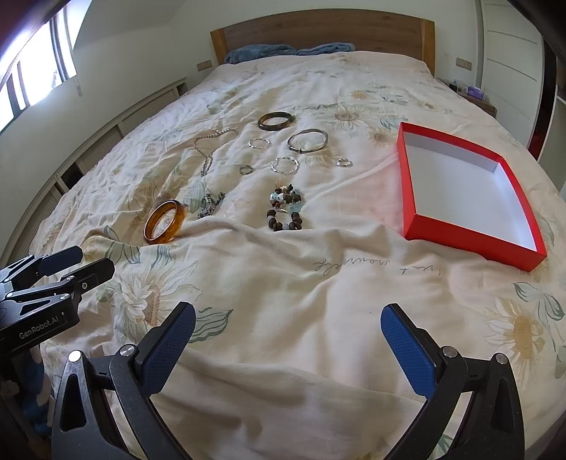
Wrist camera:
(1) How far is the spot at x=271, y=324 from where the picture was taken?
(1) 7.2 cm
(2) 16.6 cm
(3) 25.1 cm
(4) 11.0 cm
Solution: 2
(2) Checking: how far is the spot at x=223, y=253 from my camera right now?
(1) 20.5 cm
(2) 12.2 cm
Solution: 1
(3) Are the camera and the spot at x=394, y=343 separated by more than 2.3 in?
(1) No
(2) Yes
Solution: 2
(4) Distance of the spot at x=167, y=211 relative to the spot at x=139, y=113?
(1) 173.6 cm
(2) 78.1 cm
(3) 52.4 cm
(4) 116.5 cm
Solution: 1
